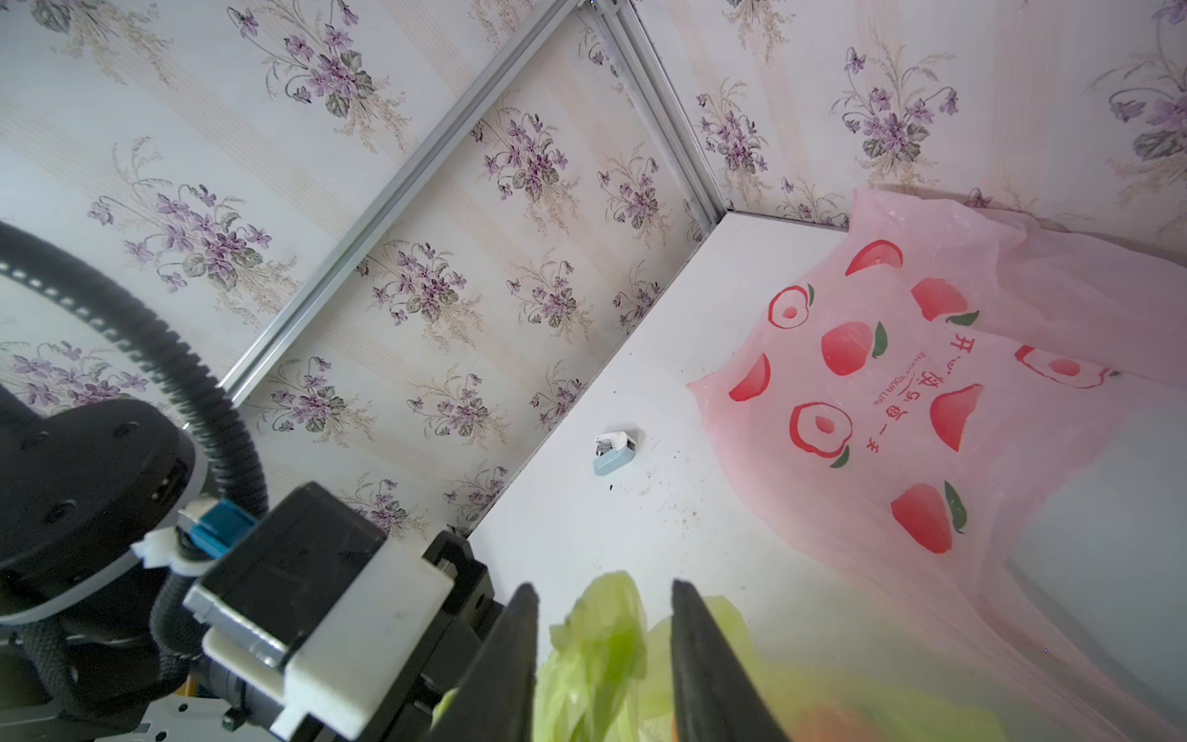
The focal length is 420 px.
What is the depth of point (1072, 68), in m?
0.319
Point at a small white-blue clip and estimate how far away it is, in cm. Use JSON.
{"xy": [616, 444], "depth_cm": 58.0}
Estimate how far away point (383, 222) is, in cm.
51.1
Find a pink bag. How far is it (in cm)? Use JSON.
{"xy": [937, 375], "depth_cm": 39.6}
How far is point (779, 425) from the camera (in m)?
0.466
